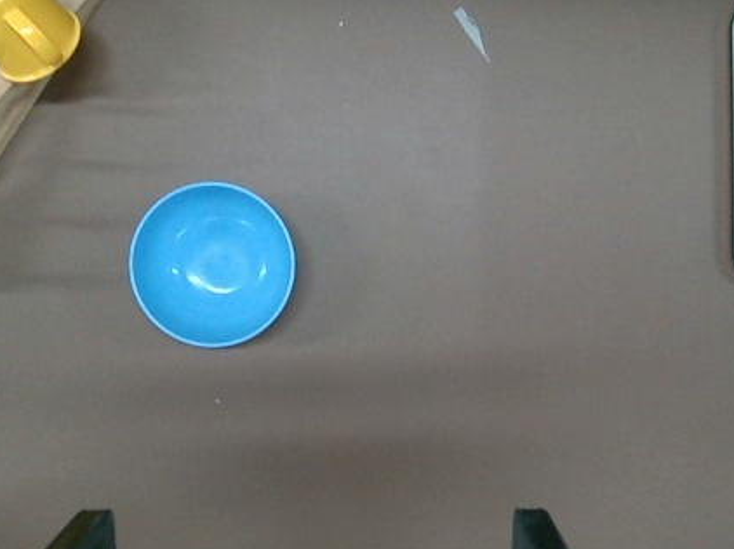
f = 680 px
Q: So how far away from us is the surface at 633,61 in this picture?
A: The camera is 600 mm from the surface at 633,61.
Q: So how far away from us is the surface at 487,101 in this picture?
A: The camera is 597 mm from the surface at 487,101.
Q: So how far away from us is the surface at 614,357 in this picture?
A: The camera is 611 mm from the surface at 614,357.
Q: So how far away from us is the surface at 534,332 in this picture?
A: The camera is 608 mm from the surface at 534,332.
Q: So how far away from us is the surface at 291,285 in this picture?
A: The camera is 552 mm from the surface at 291,285.
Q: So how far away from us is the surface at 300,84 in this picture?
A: The camera is 590 mm from the surface at 300,84.
